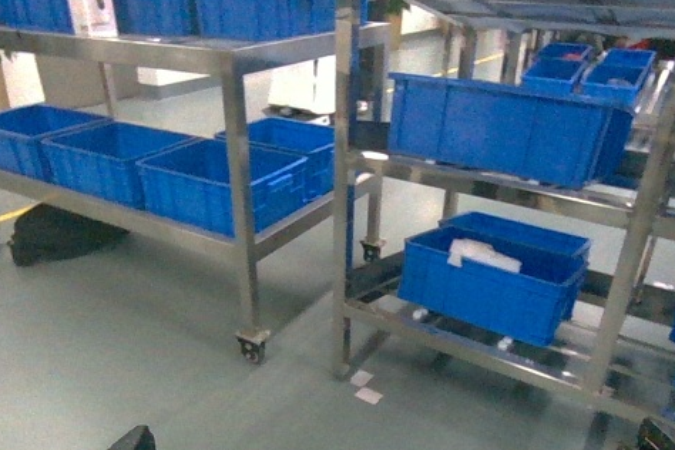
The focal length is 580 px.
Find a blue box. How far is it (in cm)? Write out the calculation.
Pixel: (524, 306)
Edge pixels: (406, 253), (576, 296)
Span in pixels = sqrt((576 - 406)^2 + (296 - 253)^2) = 175 px
Real span: about 43.3 cm
Distance from the camera = focal length * real span / span in pixels = 580 * 43.3 / 175 = 143.5 cm
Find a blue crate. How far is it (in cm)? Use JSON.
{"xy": [185, 181], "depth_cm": 163.4}
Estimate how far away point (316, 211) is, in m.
1.841
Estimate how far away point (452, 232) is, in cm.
173.7
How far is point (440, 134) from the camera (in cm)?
125.9
